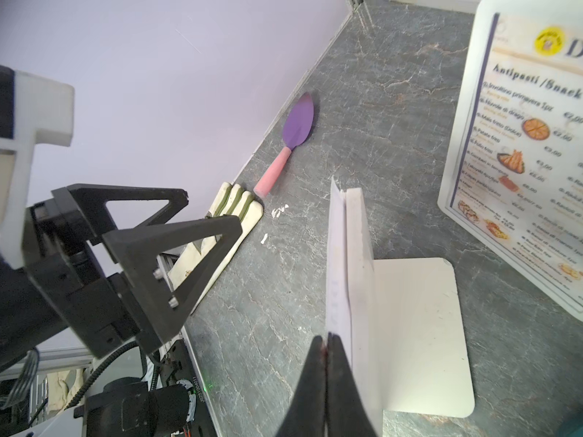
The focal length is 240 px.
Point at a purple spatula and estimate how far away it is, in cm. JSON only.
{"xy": [298, 123], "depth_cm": 47.4}
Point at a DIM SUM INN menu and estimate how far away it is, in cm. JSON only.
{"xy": [558, 184], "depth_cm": 16.5}
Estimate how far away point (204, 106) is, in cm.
46.7
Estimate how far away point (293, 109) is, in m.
0.491
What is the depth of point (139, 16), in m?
0.358
